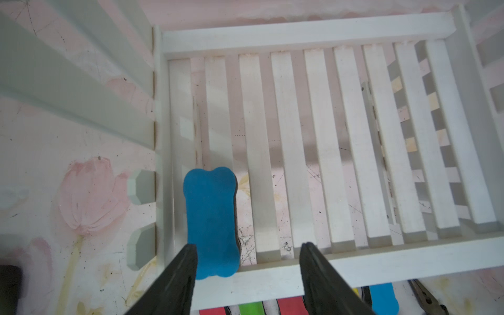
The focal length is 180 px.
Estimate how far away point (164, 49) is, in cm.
15.2
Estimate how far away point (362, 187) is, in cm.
14.9
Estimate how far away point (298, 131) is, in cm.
15.6
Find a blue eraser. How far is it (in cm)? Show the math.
Pixel: (210, 187)
Endpoints: (187, 225), (235, 221)
Apparent span = sqrt((235 - 187)^2 + (225 - 221)^2) = 48 px
Physical span: about 3.4 cm
Distance = focal length * physical span / apparent span = 180 * 3.4 / 48 = 12.8 cm
